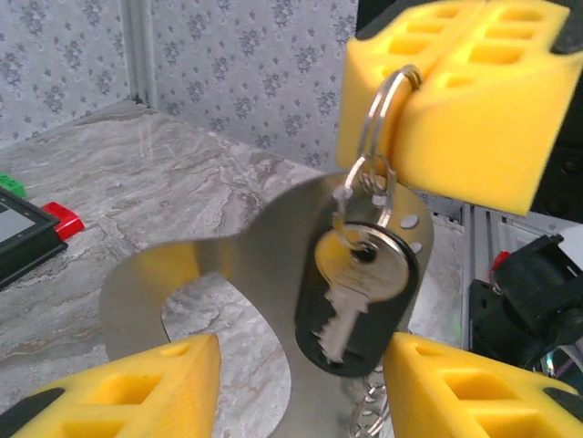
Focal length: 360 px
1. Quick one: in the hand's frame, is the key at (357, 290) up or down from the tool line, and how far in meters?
0.020 m up.
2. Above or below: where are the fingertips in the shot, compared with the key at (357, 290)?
Below.
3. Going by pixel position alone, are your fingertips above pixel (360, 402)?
Yes.
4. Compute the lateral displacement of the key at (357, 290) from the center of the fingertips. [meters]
0.013 m to the right.
